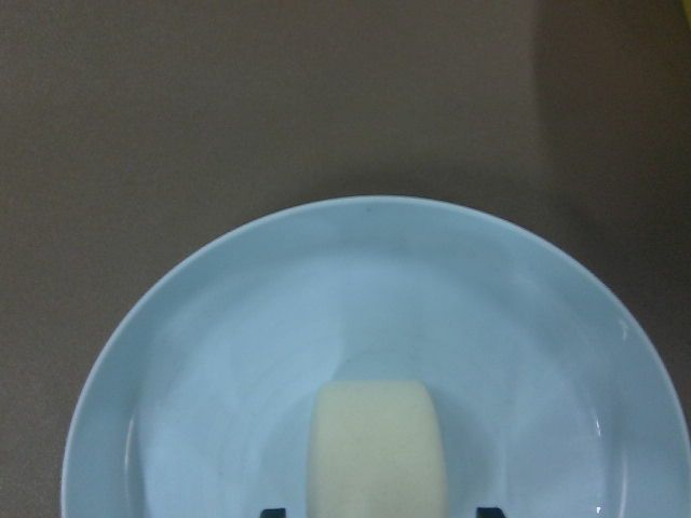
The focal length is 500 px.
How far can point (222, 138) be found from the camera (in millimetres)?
161

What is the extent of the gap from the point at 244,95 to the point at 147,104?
1.24 inches

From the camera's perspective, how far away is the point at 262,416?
16.4 cm

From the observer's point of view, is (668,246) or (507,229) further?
(668,246)

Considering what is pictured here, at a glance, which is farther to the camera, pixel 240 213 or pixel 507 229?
pixel 240 213

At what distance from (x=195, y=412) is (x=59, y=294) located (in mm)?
60

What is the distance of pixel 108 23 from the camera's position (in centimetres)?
15.9

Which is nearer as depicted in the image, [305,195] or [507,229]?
[507,229]

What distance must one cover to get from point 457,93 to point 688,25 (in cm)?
7.5

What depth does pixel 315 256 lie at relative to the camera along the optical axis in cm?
15.7

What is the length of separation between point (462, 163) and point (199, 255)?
0.284 feet

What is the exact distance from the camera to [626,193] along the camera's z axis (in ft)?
0.528

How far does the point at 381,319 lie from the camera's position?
162 millimetres

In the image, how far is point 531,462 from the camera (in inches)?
6.42

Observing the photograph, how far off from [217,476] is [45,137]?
12.4 centimetres

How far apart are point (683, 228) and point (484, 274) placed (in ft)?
0.224

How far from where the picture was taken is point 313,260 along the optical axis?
0.157 meters

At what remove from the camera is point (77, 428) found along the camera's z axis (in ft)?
0.471

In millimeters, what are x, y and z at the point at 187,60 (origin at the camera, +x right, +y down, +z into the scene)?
(-50, -64, 159)

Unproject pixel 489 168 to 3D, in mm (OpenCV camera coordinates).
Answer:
(46, -30, 161)

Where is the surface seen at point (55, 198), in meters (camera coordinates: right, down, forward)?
(-0.095, -0.021, 0.163)
